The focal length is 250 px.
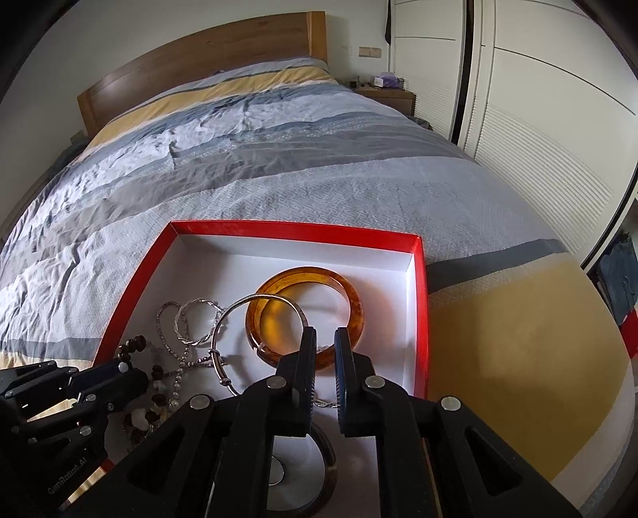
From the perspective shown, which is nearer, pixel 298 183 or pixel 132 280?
pixel 132 280

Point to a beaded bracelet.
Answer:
(134, 347)

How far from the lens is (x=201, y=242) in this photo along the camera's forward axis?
19.4 cm

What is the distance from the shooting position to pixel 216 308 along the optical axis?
17.0cm

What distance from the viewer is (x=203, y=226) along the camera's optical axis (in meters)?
0.181

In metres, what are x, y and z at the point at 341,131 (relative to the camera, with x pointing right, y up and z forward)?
(0.030, 0.250, 0.388)

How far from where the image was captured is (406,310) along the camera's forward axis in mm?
160

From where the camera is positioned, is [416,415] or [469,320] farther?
[469,320]

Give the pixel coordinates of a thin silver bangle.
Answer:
(223, 323)

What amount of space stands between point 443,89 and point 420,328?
144.4 centimetres

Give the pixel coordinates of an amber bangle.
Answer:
[355,303]

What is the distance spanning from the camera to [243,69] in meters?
0.975

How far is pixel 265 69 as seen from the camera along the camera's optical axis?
0.958 m

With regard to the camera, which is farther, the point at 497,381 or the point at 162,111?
the point at 162,111

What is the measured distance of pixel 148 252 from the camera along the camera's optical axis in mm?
162

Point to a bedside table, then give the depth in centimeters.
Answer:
(383,94), 118.5 centimeters

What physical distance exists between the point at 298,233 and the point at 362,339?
0.084 meters

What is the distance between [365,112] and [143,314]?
22.19 inches

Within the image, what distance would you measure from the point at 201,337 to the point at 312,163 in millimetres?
243

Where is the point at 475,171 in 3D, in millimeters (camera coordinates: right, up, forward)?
(221, 146, 290)

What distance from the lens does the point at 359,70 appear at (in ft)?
4.334
